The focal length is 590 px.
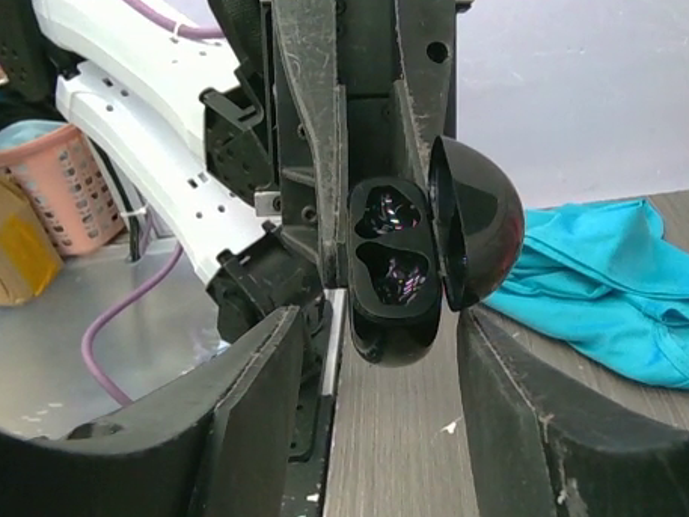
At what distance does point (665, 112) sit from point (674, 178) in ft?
0.310

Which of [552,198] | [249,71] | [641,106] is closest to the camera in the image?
[249,71]

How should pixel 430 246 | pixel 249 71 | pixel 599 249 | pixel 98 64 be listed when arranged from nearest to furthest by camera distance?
pixel 430 246 < pixel 249 71 < pixel 98 64 < pixel 599 249

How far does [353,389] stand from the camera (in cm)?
53.9

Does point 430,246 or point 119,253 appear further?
point 119,253

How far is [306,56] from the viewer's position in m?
0.187

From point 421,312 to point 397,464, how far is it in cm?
37.1

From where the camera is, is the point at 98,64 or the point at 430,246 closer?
the point at 430,246

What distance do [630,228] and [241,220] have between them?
346 mm

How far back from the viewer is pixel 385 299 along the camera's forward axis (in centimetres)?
13.1

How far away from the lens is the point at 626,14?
0.632 m

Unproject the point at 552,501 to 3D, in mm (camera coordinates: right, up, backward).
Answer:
(22, -26, -61)

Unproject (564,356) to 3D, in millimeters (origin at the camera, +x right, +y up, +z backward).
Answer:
(196, -87, -514)

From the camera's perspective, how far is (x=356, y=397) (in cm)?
53.2

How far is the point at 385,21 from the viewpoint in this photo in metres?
0.209

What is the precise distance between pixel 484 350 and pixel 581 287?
1.530 ft

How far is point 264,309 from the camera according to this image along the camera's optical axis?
46.5 centimetres

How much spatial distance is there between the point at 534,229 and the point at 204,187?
0.313 metres

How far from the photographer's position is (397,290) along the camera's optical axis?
0.436ft

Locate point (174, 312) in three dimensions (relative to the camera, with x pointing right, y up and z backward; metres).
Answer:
(-0.195, -0.062, -0.697)

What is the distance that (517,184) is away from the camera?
2.505 feet

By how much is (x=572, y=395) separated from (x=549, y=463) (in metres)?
0.027

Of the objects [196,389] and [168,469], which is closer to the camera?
[168,469]
